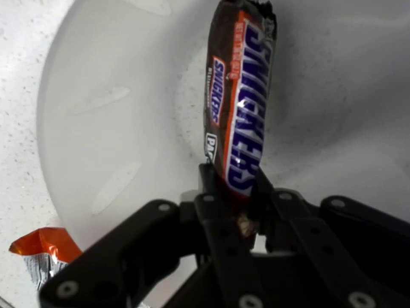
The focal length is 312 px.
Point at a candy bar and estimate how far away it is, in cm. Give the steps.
Location: (242, 98)
Opposite edges: (205, 94), (267, 102)
Size in pixels = √((267 − 205)² + (102 − 94)²) = 63 px
Real size ≈ 3.0 cm
Depth = focal length × real size ÷ size in pixels = 312 × 3.0 ÷ 63 = 14.9 cm
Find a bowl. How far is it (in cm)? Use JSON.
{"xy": [80, 124], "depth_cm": 15.0}
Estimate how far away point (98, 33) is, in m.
0.121
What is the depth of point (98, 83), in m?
0.151
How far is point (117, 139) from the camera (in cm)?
19.0
